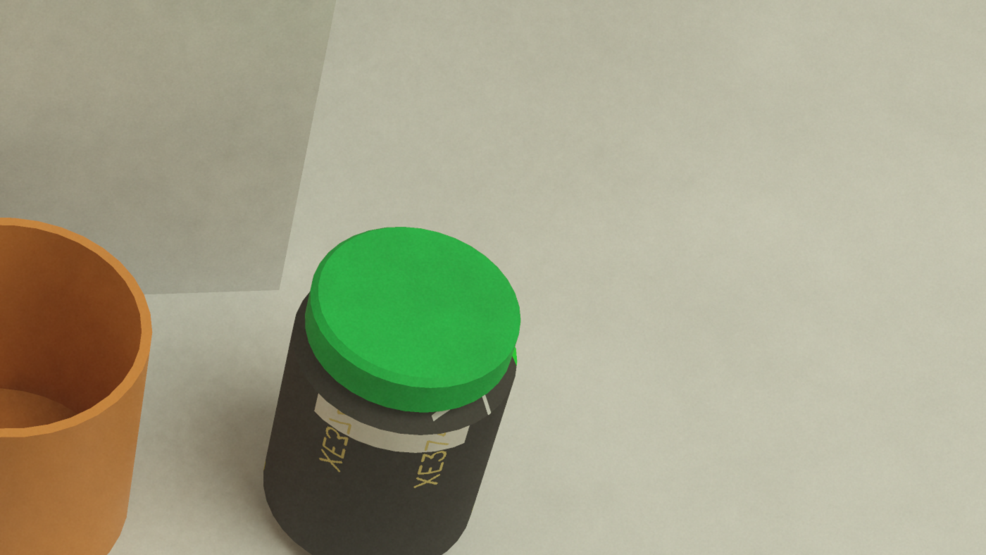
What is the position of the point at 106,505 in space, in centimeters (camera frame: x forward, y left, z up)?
(67.8, 11.3, -6.7)

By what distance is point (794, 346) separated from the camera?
0.818 meters

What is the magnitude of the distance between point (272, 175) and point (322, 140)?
0.098 m

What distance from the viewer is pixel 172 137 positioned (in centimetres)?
72.2

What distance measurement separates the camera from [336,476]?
2.231ft

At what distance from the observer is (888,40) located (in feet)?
3.098

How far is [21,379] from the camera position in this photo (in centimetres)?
72.8

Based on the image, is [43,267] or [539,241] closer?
[43,267]

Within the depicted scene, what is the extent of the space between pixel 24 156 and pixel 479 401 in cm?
16.4

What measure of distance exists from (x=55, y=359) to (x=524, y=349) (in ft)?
0.536

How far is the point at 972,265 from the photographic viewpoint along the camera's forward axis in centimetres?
86.4

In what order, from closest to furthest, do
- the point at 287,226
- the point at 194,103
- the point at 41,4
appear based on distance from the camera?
the point at 41,4 < the point at 194,103 < the point at 287,226

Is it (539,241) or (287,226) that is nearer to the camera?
(287,226)

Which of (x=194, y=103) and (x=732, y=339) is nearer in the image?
(x=194, y=103)

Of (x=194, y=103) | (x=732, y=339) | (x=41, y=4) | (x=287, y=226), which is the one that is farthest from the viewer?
(x=732, y=339)

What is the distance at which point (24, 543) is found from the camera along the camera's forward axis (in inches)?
26.13

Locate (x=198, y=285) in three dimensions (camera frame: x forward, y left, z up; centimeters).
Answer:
(77.7, 9.9, -0.3)

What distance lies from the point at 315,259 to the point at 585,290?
0.095m

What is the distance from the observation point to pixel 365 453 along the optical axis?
2.192ft

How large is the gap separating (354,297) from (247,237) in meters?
0.110

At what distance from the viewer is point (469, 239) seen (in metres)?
0.822

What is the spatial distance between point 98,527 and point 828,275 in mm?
297

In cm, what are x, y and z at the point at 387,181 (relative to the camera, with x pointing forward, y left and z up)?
(83.3, 3.8, 3.4)
